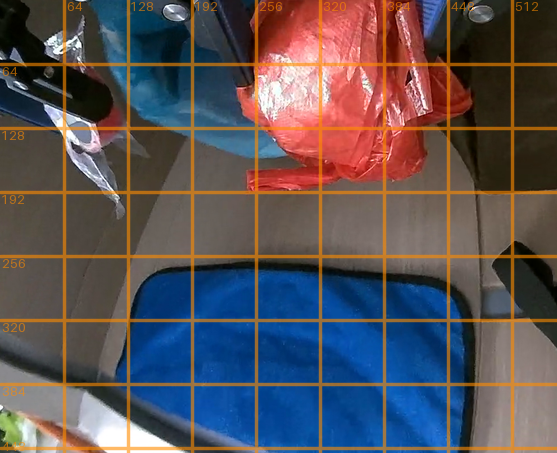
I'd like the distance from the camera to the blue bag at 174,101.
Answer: About 28.4 cm.
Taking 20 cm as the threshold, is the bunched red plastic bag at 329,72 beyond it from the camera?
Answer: No.
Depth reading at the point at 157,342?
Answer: About 34.7 cm.
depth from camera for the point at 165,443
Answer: About 27.2 cm.
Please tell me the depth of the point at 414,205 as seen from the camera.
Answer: About 30.7 cm.
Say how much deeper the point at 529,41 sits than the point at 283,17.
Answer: About 4.8 cm.
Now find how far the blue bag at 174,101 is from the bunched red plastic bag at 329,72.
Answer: About 22.9 cm.
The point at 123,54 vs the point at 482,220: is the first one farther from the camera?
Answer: No.
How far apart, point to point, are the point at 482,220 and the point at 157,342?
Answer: About 34.8 cm.
